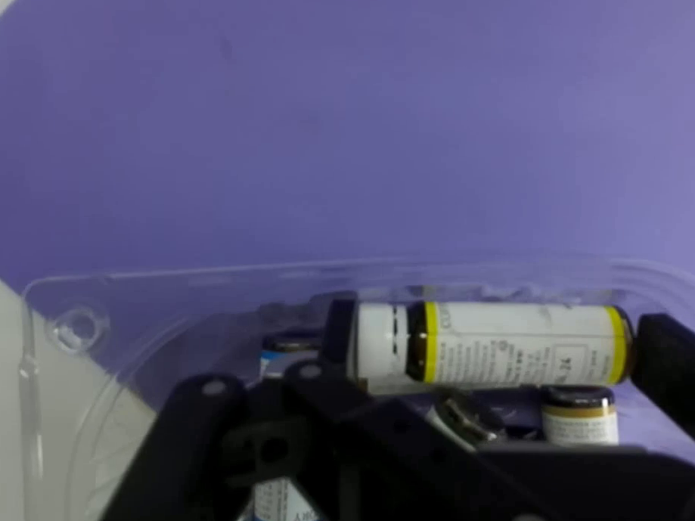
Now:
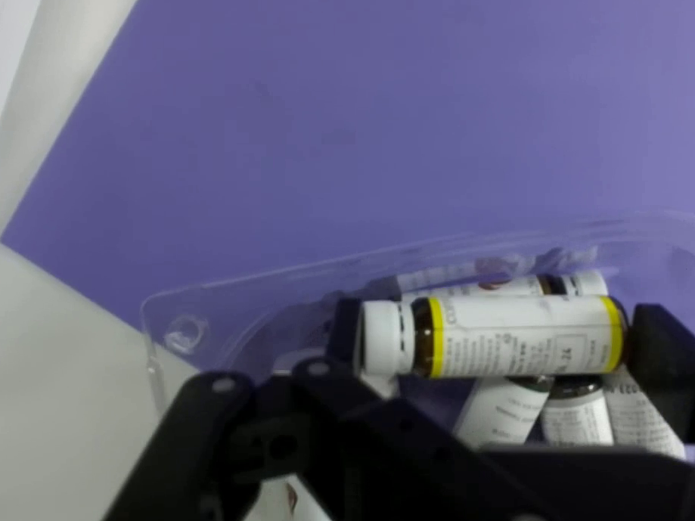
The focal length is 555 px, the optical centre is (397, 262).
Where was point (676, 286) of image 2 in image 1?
hidden
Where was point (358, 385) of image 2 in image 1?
on the gripper
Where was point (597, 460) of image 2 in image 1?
on the gripper
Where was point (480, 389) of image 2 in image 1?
hidden
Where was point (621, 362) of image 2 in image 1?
moved
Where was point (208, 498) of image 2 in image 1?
on the gripper
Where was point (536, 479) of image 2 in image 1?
on the gripper
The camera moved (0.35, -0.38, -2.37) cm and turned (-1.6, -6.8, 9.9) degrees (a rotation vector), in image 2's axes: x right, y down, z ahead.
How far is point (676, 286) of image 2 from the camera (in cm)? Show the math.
In image 1: hidden, so can't triangulate
Depth ≈ 21.7 cm
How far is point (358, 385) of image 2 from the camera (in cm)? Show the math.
In image 1: it moves with the camera, so can't triangulate
Depth ≈ 11.3 cm
